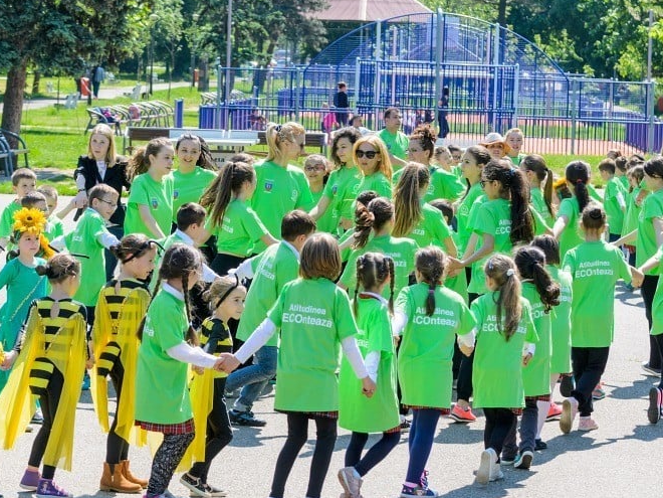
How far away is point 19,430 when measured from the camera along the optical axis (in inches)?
298

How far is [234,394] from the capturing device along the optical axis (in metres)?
10.1

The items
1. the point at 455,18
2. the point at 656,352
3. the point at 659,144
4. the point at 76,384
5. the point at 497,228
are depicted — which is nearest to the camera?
the point at 76,384

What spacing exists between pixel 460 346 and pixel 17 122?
25.3 m

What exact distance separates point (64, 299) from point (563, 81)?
86.8 ft

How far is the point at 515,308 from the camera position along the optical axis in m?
7.82

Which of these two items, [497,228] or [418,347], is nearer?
[418,347]

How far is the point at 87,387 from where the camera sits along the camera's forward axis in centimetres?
1032

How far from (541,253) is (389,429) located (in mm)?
1711

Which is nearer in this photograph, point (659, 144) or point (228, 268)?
point (228, 268)

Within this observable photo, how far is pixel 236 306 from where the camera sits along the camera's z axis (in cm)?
776

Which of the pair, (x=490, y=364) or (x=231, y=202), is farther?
(x=231, y=202)

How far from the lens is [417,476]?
24.6ft

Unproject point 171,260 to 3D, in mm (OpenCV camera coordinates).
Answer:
(-816, 56, 6916)

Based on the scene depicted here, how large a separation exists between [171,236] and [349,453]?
261 centimetres

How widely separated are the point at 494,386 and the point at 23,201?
13.3 feet

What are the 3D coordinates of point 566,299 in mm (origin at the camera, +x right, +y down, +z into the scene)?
(1544, 331, 8917)

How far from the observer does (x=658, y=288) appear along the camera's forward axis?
9739 mm

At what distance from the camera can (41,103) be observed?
176 feet

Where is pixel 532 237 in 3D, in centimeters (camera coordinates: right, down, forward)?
(139, -8, 937)

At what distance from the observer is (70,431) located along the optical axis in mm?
7392

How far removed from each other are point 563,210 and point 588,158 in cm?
2048

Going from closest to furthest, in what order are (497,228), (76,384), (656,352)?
(76,384), (497,228), (656,352)
